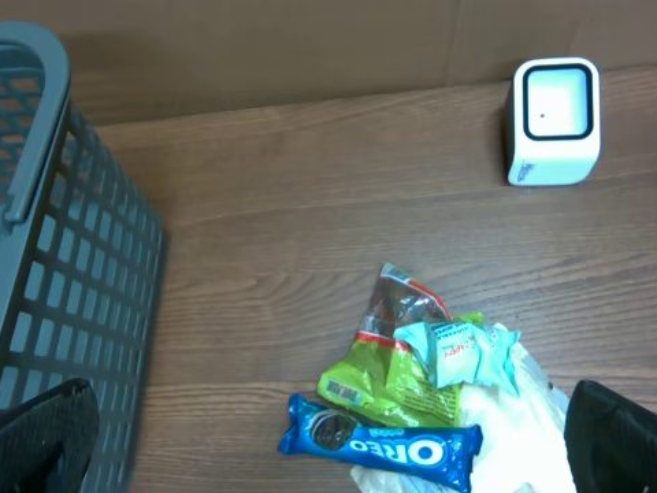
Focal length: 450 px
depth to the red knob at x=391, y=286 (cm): Not in this picture
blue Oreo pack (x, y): x=381, y=445
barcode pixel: x=341, y=392
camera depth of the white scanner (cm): 48.7
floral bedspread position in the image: No floral bedspread visible
